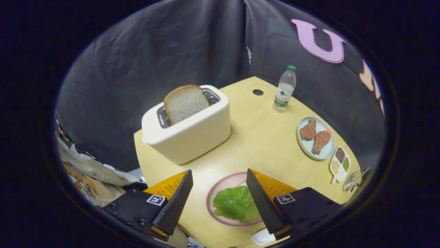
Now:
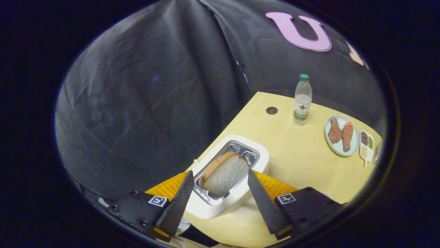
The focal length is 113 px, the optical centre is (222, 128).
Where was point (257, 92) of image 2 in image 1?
[254, 76]
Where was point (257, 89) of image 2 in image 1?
[254, 74]
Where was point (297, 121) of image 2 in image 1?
[275, 107]
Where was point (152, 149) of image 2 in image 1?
[143, 97]
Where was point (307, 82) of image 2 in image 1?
[293, 72]
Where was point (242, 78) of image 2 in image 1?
[246, 61]
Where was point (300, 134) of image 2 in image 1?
[273, 117]
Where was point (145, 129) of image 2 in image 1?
[144, 78]
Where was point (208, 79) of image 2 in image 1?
[215, 52]
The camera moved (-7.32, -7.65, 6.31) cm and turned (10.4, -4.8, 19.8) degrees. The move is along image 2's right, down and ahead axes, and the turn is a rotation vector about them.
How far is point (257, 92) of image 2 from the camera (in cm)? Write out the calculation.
Match in image 1: (254, 76)
Lens distortion: too large to triangulate
Depth ≈ 65.6 cm
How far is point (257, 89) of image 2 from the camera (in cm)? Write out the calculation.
Match in image 1: (254, 74)
Lens distortion: too large to triangulate
Depth ≈ 66.2 cm
